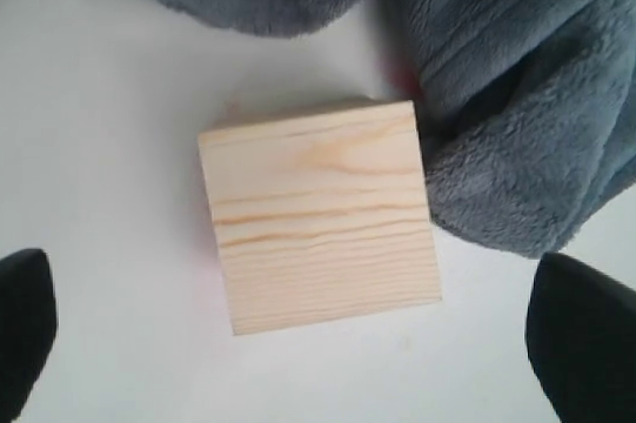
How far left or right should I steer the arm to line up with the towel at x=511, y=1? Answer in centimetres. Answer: 8.8 centimetres to the right.
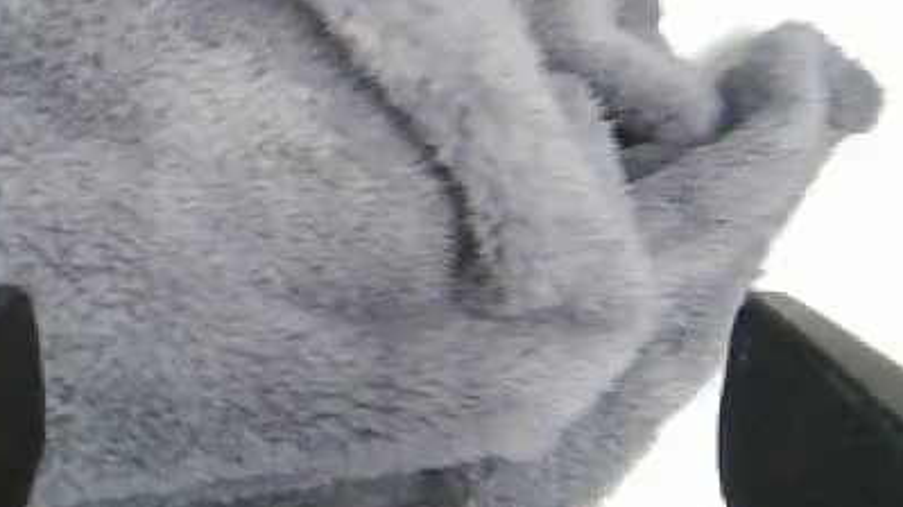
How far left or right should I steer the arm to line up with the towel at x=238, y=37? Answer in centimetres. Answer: 2.0 centimetres to the left.
